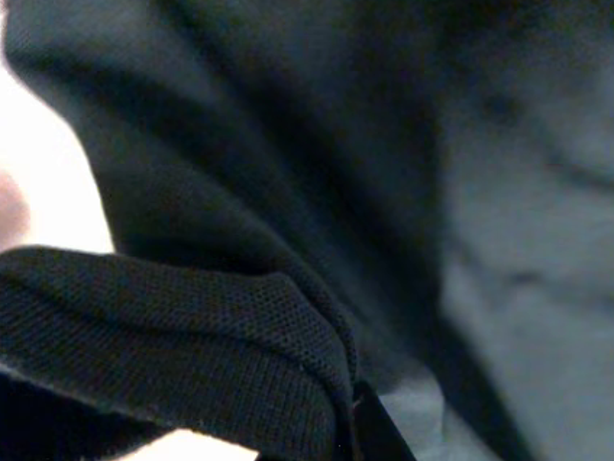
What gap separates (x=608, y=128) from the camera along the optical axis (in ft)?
0.612

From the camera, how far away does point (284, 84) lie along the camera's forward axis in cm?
15.9

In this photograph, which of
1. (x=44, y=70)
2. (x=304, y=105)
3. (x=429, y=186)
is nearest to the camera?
(x=44, y=70)

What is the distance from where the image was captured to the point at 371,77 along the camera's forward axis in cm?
16.4

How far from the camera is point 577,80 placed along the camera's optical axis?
177mm

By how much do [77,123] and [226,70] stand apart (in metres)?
0.049

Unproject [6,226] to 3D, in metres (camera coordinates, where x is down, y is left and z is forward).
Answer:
(-0.001, 0.098, 0.159)

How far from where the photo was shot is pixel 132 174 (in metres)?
0.157

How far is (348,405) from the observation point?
0.079 m

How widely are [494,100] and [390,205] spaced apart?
2.21 inches

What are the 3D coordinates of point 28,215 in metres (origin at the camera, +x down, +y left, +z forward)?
(-0.005, 0.091, 0.159)

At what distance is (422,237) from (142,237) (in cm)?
10.8

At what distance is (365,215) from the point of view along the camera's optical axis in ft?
0.610

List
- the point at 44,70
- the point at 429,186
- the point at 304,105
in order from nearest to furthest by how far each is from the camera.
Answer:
the point at 44,70 → the point at 304,105 → the point at 429,186

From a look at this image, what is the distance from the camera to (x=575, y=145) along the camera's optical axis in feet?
0.616

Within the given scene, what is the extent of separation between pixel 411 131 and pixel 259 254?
0.239ft

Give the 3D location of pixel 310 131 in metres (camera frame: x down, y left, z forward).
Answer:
(-0.035, -0.002, 0.169)

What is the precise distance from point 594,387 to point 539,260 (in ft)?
0.298

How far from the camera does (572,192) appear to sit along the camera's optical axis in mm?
194

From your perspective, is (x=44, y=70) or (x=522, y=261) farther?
(x=522, y=261)

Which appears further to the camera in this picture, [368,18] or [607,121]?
[607,121]

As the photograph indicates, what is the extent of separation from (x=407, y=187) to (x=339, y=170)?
0.028 meters
